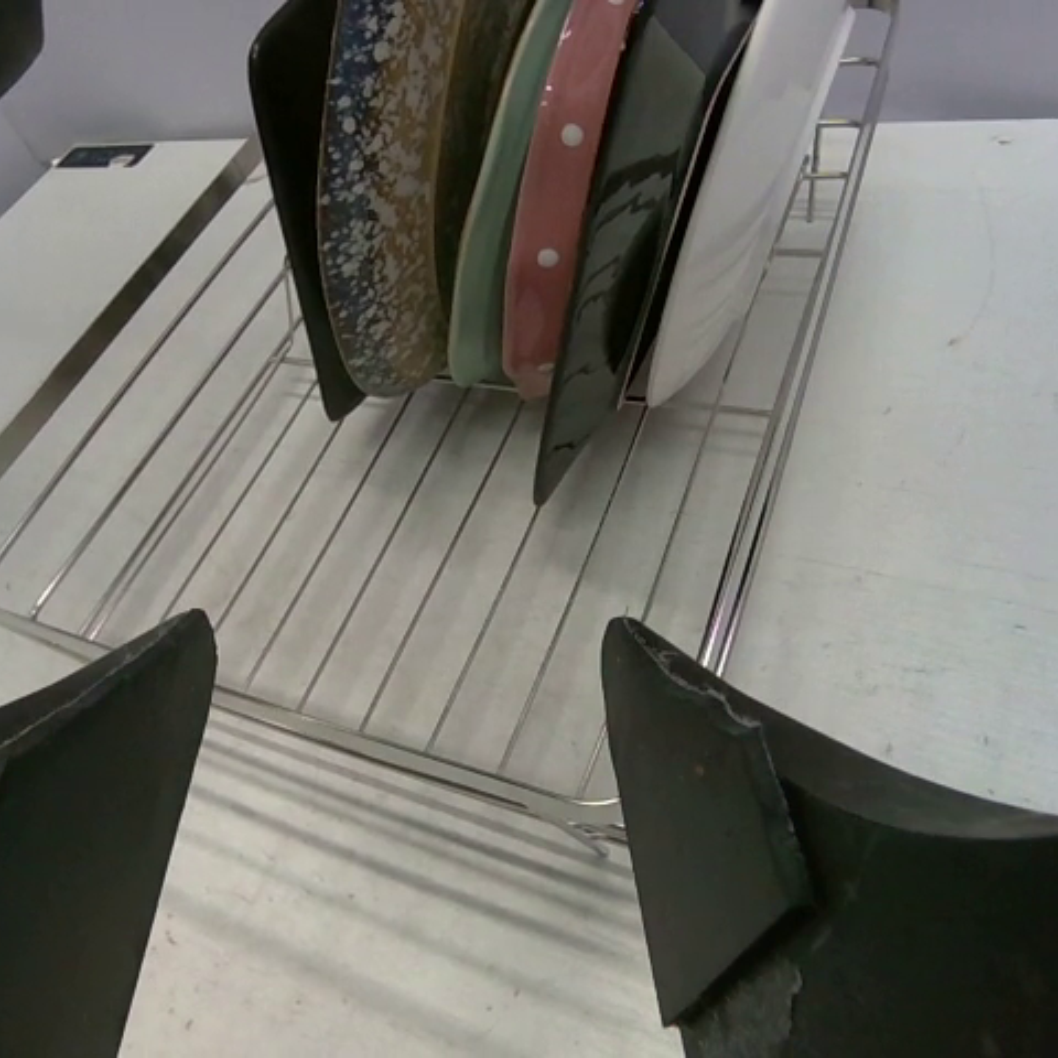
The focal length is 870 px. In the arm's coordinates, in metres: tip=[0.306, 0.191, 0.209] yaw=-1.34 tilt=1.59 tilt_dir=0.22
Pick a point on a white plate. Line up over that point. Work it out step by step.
White plate: at (801, 34)
Going straight down, the gripper lands at: (588, 945)
Error right in the picture ≈ 0.120 m
Error up in the picture ≈ 0.207 m
Picture right, in the arm's axes = (cos(yaw), sin(yaw)) = (cos(-1.34), sin(-1.34)) = (0.229, -0.973)
Picture up, in the arm's axes = (-sin(yaw), cos(yaw)) = (0.973, 0.229)
Move = error right × picture right + error up × picture up = 0.120 × (0.229, -0.973) + 0.207 × (0.973, 0.229) = (0.229, -0.069) m
Target = tip + move = (0.306, 0.191) + (0.229, -0.069) = (0.535, 0.122) m
Length of the move = √(0.229² + (-0.069)²) = 0.239 m
Lined up before moving (within 0.02 m)? 0.239 ≥ 0.02, so no
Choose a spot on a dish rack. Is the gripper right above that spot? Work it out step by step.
Dish rack: at (408, 616)
Going straight down, the gripper lands at: (588, 945)
Error right in the picture ≈ -0.066 m
Error up in the picture ≈ 0.145 m
Picture right, in the arm's axes = (cos(yaw), sin(yaw)) = (cos(-1.34), sin(-1.34)) = (0.229, -0.973)
Picture up, in the arm's axes = (-sin(yaw), cos(yaw)) = (0.973, 0.229)
Move = error right × picture right + error up × picture up = -0.066 × (0.229, -0.973) + 0.145 × (0.973, 0.229) = (0.126, 0.097) m
Target = tip + move = (0.306, 0.191) + (0.126, 0.097) = (0.432, 0.288) m
Length of the move = √(0.126² + 0.097²) = 0.159 m
Lined up (within 0.02 m)? 0.159 ≥ 0.02, so no
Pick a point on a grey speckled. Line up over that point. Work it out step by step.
Grey speckled: at (384, 115)
Going straight down, the gripper lands at: (588, 945)
Error right in the picture ≈ -0.007 m
Error up in the picture ≈ 0.177 m
Picture right, in the arm's axes = (cos(yaw), sin(yaw)) = (cos(-1.34), sin(-1.34)) = (0.229, -0.973)
Picture up, in the arm's axes = (-sin(yaw), cos(yaw)) = (0.973, 0.229)
Move = error right × picture right + error up × picture up = -0.007 × (0.229, -0.973) + 0.177 × (0.973, 0.229) = (0.171, 0.047) m
Target = tip + move = (0.306, 0.191) + (0.171, 0.047) = (0.477, 0.238) m
Length of the move = √(0.171² + 0.047²) = 0.177 m
Lined up before moving (within 0.02 m)? 0.177 ≥ 0.02, so no
